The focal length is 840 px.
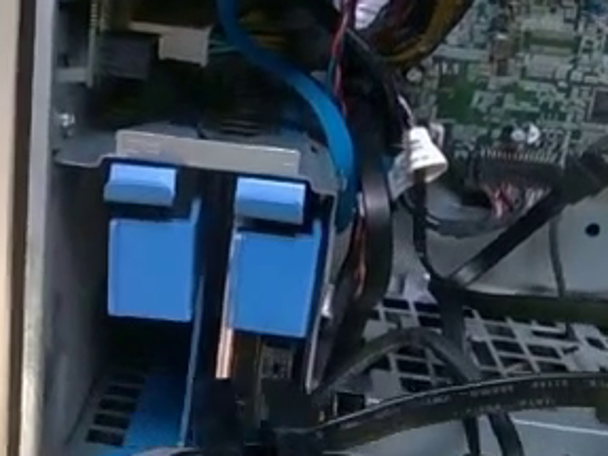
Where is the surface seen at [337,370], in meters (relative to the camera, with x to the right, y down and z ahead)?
(0.010, 0.046, 0.282)

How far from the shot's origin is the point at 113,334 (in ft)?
1.04

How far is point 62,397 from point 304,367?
7.9 cm

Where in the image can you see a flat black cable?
[524,393]

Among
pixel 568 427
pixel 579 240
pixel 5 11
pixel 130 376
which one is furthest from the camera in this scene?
pixel 579 240

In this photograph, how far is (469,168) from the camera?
33.5 cm

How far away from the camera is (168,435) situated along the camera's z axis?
0.908 feet

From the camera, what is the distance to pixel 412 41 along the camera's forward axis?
26.2 centimetres

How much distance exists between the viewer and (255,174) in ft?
0.66

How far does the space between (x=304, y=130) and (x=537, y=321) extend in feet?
0.51

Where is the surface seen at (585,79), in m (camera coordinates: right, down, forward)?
(0.105, -0.056, 0.328)

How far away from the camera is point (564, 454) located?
291mm

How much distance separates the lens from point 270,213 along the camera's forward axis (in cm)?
19.7

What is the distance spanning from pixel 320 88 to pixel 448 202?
0.390ft

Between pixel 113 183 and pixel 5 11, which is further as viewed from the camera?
pixel 5 11

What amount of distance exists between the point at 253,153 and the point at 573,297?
211 millimetres

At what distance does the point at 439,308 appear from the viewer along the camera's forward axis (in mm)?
333

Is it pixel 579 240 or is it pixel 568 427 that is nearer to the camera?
pixel 568 427
